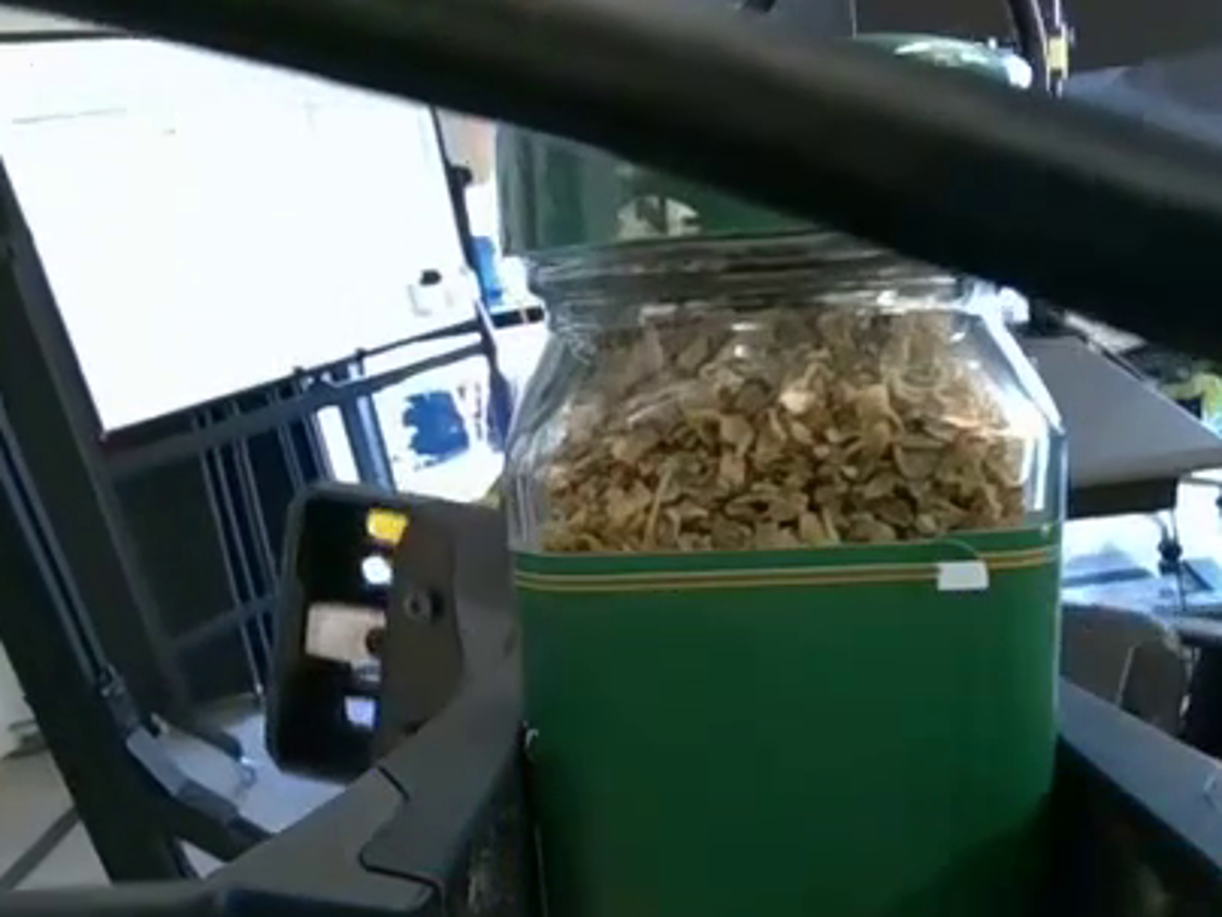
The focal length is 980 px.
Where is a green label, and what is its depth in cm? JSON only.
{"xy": [790, 700], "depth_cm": 7.2}
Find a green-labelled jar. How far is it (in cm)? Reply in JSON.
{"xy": [784, 467], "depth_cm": 7.3}
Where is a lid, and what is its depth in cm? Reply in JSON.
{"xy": [582, 198], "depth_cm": 7.2}
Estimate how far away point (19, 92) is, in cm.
217.1
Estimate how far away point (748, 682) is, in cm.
7.2
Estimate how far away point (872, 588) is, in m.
0.071
